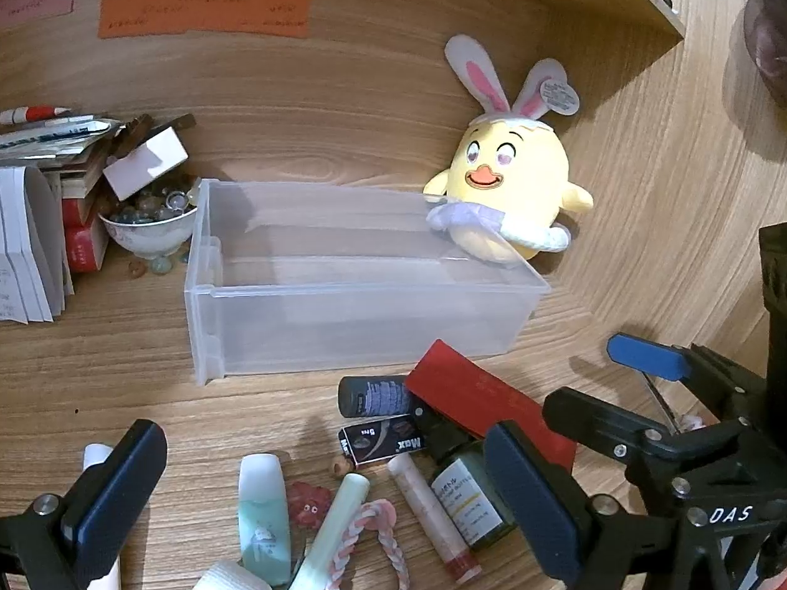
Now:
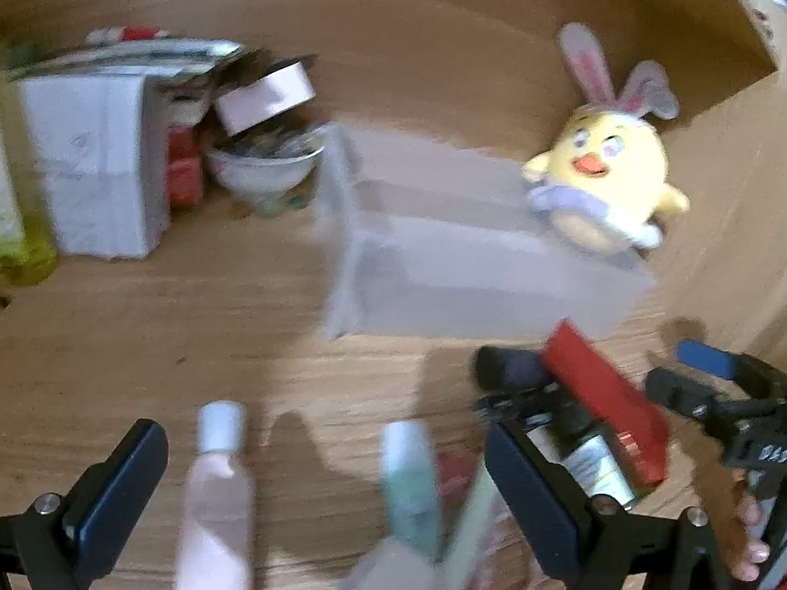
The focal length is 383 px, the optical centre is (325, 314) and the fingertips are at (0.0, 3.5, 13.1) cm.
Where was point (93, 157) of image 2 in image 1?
out of view
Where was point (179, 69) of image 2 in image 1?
[58, 152]
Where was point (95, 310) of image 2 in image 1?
[13, 371]
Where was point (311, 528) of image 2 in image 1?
[175, 551]
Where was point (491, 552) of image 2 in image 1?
[337, 577]
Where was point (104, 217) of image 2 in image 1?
[15, 289]
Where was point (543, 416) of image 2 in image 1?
[414, 441]
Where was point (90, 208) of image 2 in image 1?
[3, 282]
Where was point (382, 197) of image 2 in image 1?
[269, 242]
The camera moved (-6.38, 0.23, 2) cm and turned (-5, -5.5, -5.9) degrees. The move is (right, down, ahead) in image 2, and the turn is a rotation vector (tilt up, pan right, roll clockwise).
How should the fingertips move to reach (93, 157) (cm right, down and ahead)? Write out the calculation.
Match in image 1: out of view, so can't triangulate
Depth by eye ≈ 19.0 cm
Right of the camera ≈ -14.3 cm
Down from the camera ≈ -9.7 cm
From the fingertips = (right, down, depth) - fingertips = (-14.3, -9.7, 19.0) - (0.0, 3.5, 13.1) = (-14.3, -13.2, 5.9) cm
Would closing now pinch that exact spot? no
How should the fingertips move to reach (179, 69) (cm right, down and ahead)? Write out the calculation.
Match in image 1: (58, 152)
Lens distortion: too large to triangulate
Depth by eye ≈ 18.1 cm
Right of the camera ≈ -8.6 cm
Down from the camera ≈ -14.5 cm
From the fingertips = (right, down, depth) - fingertips = (-8.6, -14.5, 18.1) - (0.0, 3.5, 13.1) = (-8.6, -18.0, 5.0) cm
Would closing now pinch that exact spot? no
